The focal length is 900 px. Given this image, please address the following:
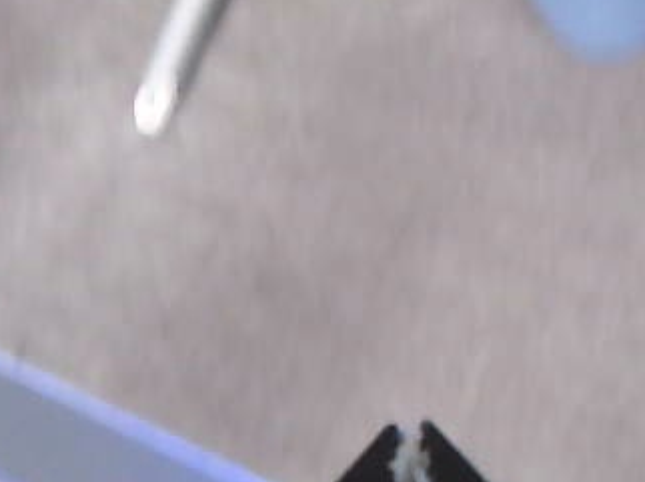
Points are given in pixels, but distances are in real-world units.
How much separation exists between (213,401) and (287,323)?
1.79 inches

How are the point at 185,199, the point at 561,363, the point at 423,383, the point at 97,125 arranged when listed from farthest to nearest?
the point at 97,125, the point at 185,199, the point at 423,383, the point at 561,363

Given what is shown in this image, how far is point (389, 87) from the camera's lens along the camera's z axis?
1.342 feet

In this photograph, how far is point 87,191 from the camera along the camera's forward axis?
0.465 m

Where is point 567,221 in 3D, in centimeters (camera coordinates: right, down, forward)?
(9.6, -0.8, 34.7)

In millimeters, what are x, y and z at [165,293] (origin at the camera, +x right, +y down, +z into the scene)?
(-71, 24, 419)

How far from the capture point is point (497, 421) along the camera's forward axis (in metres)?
0.329

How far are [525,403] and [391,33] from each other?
7.41 inches

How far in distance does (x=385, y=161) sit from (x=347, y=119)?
0.032m

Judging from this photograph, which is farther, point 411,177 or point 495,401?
point 411,177

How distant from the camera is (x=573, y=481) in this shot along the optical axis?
308 mm

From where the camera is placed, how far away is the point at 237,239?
0.414 m

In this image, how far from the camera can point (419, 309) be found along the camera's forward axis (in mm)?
361

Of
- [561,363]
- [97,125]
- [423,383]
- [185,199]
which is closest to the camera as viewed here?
[561,363]

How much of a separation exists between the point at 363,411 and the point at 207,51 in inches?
8.32

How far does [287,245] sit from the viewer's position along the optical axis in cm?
40.1

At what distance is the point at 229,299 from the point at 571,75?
176mm

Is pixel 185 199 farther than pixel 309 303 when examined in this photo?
Yes

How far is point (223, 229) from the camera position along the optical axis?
41.9cm

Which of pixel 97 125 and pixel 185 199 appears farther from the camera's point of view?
pixel 97 125

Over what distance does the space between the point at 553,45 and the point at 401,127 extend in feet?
0.242

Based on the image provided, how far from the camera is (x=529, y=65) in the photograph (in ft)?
1.253

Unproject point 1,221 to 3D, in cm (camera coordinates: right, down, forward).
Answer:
(-16.3, -1.0, 48.2)
